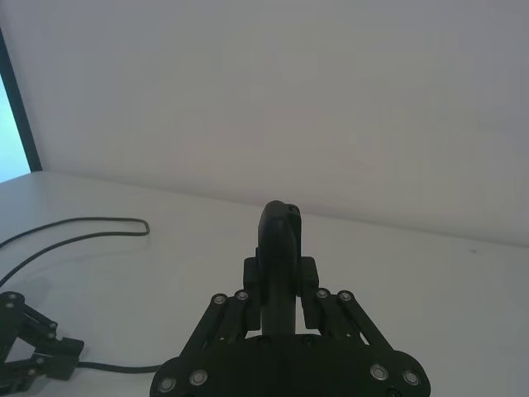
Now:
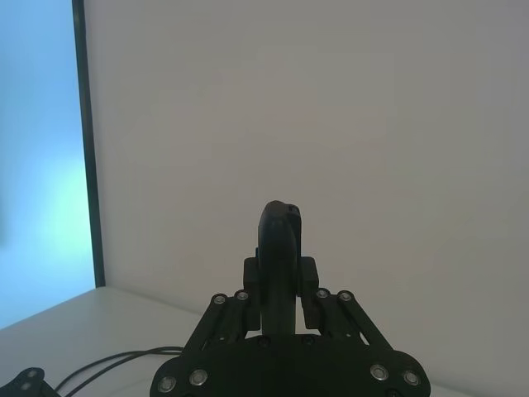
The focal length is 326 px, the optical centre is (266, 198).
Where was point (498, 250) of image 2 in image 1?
[456, 82]
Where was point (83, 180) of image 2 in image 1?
out of view
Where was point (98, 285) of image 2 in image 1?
[34, 169]
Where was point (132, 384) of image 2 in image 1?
[78, 245]
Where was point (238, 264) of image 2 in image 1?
[186, 128]
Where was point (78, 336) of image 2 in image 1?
[14, 212]
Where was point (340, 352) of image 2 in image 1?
on the gripper
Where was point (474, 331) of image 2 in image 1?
[425, 172]
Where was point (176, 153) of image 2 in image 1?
out of view
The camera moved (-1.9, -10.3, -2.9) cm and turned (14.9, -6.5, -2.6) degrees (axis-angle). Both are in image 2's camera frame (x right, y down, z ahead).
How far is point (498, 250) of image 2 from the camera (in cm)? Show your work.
Match in image 1: (456, 82)
Lens distortion: small
Without the rotation = (456, 82) rotated by (-14.9, 6.5, 2.6) degrees = (500, 176)
Shift in y = 176 - 250 = -74 px
Pixels from centre = 176 - 198 = -22 px
Depth = (focal length * move down - pixels from centre * move ahead) / shift = (326 * (-10.3) - (-22) * (-2.9)) / (-74) = (-3357.8 - 63.8) / (-74) = -3421.6 / (-74) = 46.2 cm
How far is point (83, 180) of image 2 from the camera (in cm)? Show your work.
Match in image 1: out of view, so can't triangulate
Depth ~ 77.5 cm
